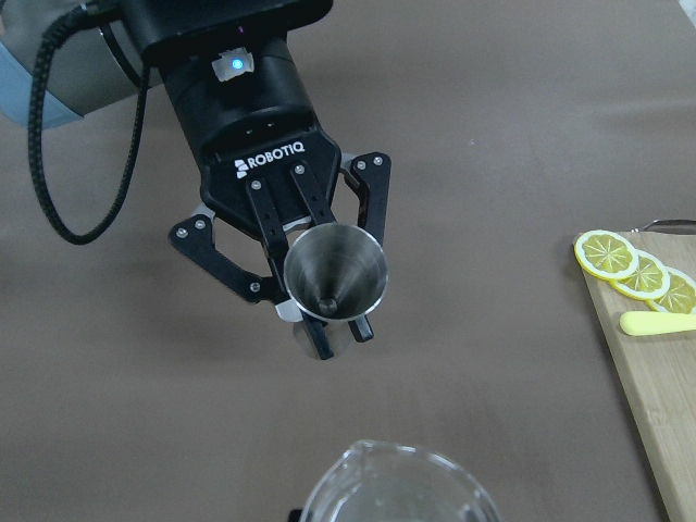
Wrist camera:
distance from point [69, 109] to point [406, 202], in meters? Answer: A string stretched from point [69, 109] to point [406, 202] would measure 0.318 meters.
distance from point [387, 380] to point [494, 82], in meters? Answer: A string stretched from point [387, 380] to point [494, 82] would measure 0.432 meters.
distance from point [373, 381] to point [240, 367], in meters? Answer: A string stretched from point [373, 381] to point [240, 367] would measure 0.113 meters.
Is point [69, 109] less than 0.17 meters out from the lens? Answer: No.
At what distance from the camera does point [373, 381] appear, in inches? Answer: Looking through the camera, point [373, 381] is about 16.8 inches away.
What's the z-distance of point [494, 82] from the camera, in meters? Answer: In this image, the depth of point [494, 82] is roughly 0.654 meters.
